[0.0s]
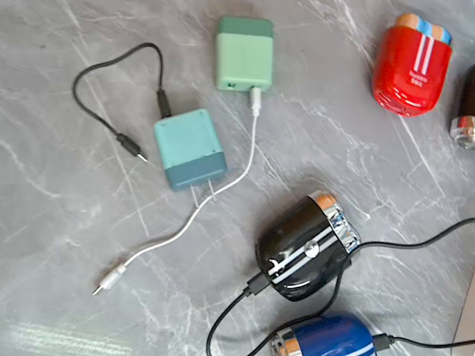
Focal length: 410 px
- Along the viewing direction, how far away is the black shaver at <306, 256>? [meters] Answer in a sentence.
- The image puts the black shaver at <306, 256> at a depth of 0.277 metres.
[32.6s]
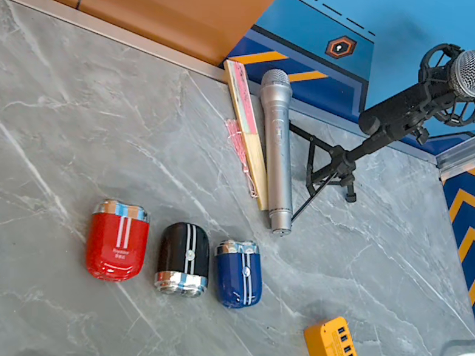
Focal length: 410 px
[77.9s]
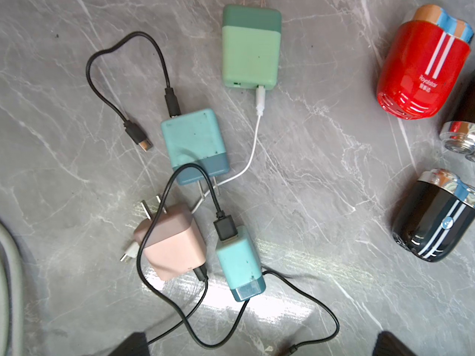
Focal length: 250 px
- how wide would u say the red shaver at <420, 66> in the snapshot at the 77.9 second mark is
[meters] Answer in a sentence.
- Edge to edge, the red shaver at <420, 66> in the snapshot at the 77.9 second mark spans 0.054 metres.
